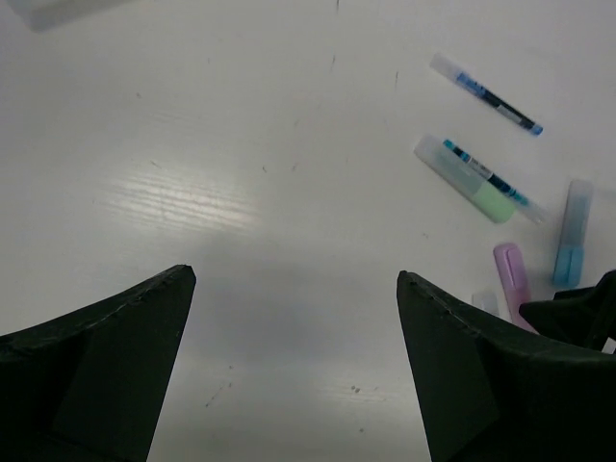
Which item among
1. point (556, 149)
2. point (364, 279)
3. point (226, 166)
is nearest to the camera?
point (226, 166)

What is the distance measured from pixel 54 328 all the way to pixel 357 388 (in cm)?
31.2

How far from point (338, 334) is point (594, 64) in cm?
41.2

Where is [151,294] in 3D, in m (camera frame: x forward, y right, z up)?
(0.114, -0.047, -0.018)

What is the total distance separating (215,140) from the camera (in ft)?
1.053

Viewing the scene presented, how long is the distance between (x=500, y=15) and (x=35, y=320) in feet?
1.689

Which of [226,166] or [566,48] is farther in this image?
[566,48]

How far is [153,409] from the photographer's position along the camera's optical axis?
0.116 meters

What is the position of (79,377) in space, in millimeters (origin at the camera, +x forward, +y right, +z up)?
(78, -48, -30)

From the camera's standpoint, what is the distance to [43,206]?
0.290 metres

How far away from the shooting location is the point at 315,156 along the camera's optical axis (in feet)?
1.121

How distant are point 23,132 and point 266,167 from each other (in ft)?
0.617

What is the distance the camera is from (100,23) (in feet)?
0.983

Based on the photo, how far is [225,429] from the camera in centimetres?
32.4

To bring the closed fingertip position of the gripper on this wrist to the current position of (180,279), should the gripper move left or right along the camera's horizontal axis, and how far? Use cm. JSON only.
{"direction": "left", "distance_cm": 4.1}

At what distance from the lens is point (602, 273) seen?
16.56 inches

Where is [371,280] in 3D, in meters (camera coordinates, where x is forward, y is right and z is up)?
(0.355, 0.059, -0.043)

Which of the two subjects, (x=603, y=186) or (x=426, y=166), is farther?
(x=603, y=186)

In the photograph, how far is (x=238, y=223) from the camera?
0.326 metres

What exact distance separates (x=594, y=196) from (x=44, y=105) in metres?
0.543

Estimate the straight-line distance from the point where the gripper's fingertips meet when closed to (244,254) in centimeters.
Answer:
18.4

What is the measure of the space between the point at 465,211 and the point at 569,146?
150 millimetres

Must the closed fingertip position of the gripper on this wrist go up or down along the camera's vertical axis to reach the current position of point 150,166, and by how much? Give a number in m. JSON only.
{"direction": "up", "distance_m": 0.073}

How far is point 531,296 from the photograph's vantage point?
0.398 meters

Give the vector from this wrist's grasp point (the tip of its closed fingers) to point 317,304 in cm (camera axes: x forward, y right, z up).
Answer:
(19.3, 1.4, -4.7)

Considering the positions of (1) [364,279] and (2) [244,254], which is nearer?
(2) [244,254]

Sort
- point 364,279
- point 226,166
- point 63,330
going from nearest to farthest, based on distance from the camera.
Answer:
point 63,330 < point 226,166 < point 364,279
